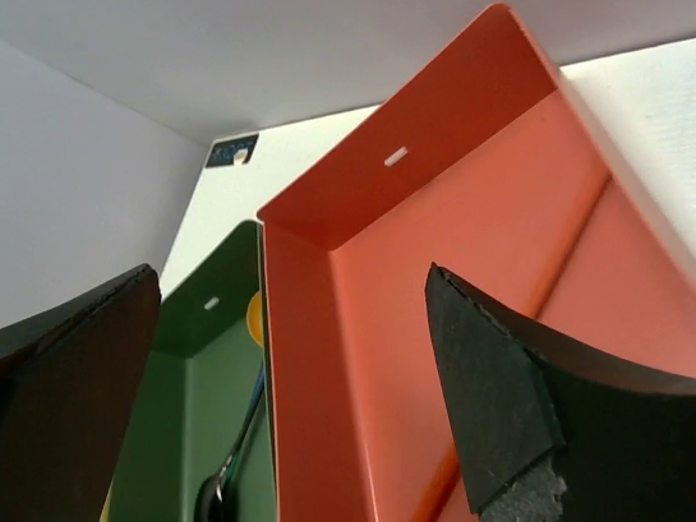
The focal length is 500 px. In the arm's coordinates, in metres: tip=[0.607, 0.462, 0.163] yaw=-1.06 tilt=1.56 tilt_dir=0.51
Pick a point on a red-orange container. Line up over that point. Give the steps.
Red-orange container: at (475, 176)
Going straight down, the gripper lands at: (515, 386)
Gap right in the image ≈ 0.011 m (measured parallel to the ground, though from here the point appears left of the landing spot)
Gap up in the image ≈ 0.114 m
Image right, in the arm's axes = (cos(yaw), sin(yaw)) = (cos(-1.06), sin(-1.06)) = (0.489, -0.872)
Image up, in the arm's axes = (-sin(yaw), cos(yaw)) = (0.872, 0.489)
Move = gap right × image right + gap up × image up = 0.011 × (0.489, -0.872) + 0.114 × (0.872, 0.489) = (0.105, 0.046) m
Goal = tip + move = (0.607, 0.462) + (0.105, 0.046) = (0.712, 0.508) m
Length of the move = √(0.105² + 0.046²) = 0.115 m
Lined up before moving (within 0.02 m)? 0.115 ≥ 0.02, so no
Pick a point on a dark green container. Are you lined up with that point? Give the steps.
Dark green container: at (206, 359)
Going straight down, the gripper lands at: (515, 386)
Gap right in the image ≈ -0.259 m
Gap up in the image ≈ 0.094 m
Image right, in the arm's axes = (cos(yaw), sin(yaw)) = (cos(-1.06), sin(-1.06)) = (0.489, -0.872)
Image up, in the arm's axes = (-sin(yaw), cos(yaw)) = (0.872, 0.489)
Move = gap right × image right + gap up × image up = -0.259 × (0.489, -0.872) + 0.094 × (0.872, 0.489) = (-0.045, 0.272) m
Goal = tip + move = (0.607, 0.462) + (-0.045, 0.272) = (0.562, 0.734) m
Length of the move = √((-0.045)² + 0.272²) = 0.276 m
Lined up (within 0.02 m)? 0.276 ≥ 0.02, so no
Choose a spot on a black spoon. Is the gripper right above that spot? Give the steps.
Black spoon: at (208, 497)
Going straight down, the gripper lands at: (515, 386)
Gap right in the image ≈ -0.218 m
Gap up in the image ≈ -0.017 m
Image right, in the arm's axes = (cos(yaw), sin(yaw)) = (cos(-1.06), sin(-1.06)) = (0.489, -0.872)
Image up, in the arm's axes = (-sin(yaw), cos(yaw)) = (0.872, 0.489)
Move = gap right × image right + gap up × image up = -0.218 × (0.489, -0.872) + (-0.017) × (0.872, 0.489) = (-0.121, 0.182) m
Goal = tip + move = (0.607, 0.462) + (-0.121, 0.182) = (0.486, 0.644) m
Length of the move = √((-0.121)² + 0.182²) = 0.219 m
Lined up (within 0.02 m)? 0.219 ≥ 0.02, so no
